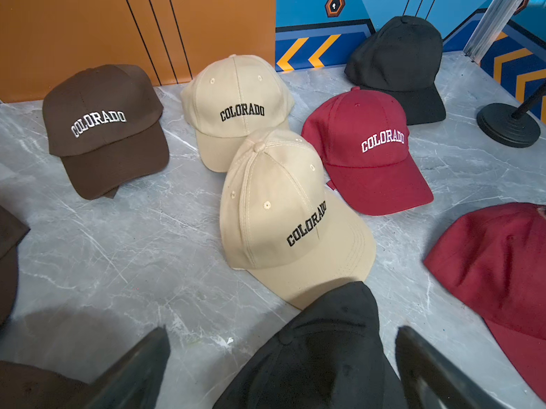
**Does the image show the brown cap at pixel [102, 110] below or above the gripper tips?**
The brown cap at pixel [102, 110] appears above the gripper tips in the image.

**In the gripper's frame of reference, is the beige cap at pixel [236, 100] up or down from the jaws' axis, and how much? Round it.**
The up/down offset of the beige cap at pixel [236, 100] from the tool axis, in the gripper's own frame, is 0.06 meters up.

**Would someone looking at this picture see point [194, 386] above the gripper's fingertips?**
No.

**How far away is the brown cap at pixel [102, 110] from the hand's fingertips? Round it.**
The brown cap at pixel [102, 110] sits 0.43 meters from the gripper's fingertips.

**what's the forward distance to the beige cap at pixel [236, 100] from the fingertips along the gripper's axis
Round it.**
Looking down the gripper's axis, the fingertips are behind the beige cap at pixel [236, 100] by 0.37 meters.

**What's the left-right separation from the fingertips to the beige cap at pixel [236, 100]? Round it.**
Relative to the jaws, the side-to-side position of the beige cap at pixel [236, 100] is 0.08 meters to the left.

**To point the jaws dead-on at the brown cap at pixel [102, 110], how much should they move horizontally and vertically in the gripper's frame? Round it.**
To line the gripper up with the brown cap at pixel [102, 110] in its own frame, it should move 0.28 meters to the left and 0.05 meters up.

